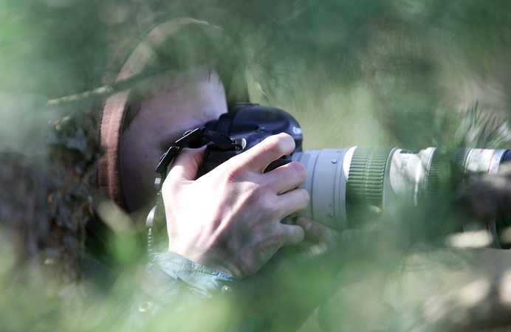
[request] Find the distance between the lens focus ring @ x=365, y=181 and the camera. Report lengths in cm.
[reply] 67.5 cm.
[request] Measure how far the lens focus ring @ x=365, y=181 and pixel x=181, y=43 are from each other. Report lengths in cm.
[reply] 26.5 cm.
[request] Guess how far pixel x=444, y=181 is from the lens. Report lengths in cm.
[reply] 48.0 cm.
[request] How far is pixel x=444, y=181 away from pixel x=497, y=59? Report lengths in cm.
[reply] 9.5 cm.
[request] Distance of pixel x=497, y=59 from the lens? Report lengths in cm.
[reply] 47.4 cm.
